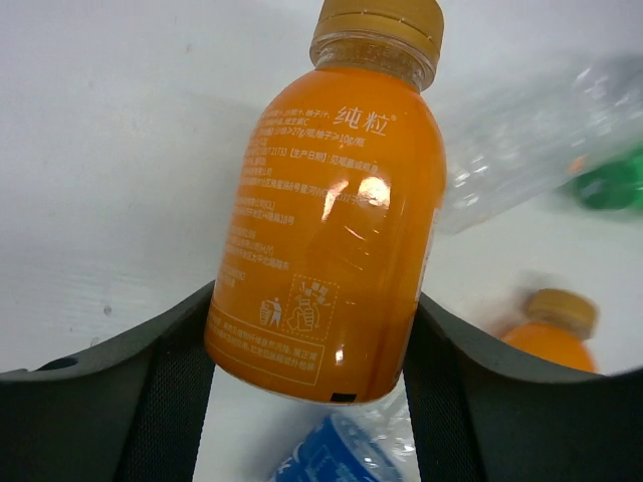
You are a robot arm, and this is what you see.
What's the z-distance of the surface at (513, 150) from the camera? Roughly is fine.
~267 mm.
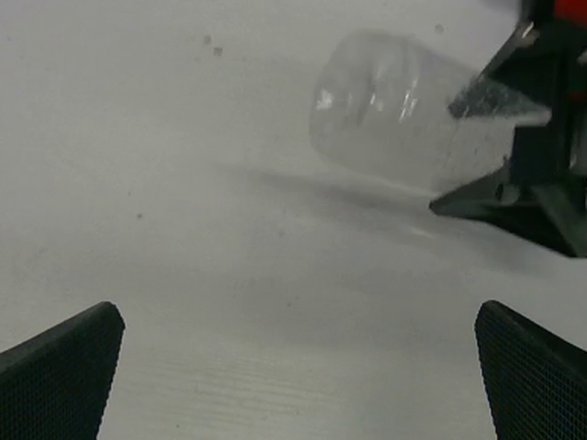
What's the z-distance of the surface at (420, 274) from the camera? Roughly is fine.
~381 mm.
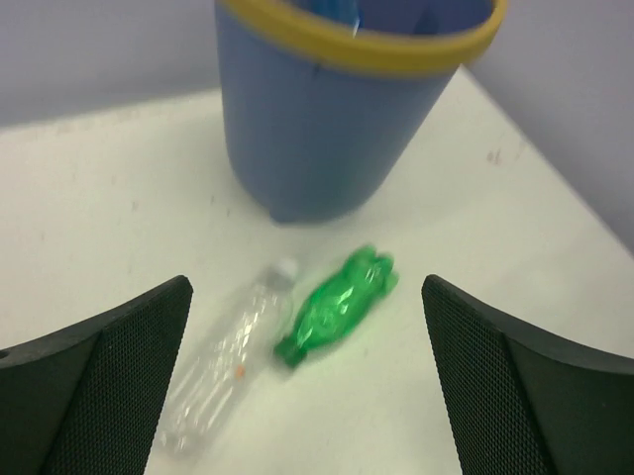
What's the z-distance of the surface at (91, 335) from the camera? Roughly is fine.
~90 mm.
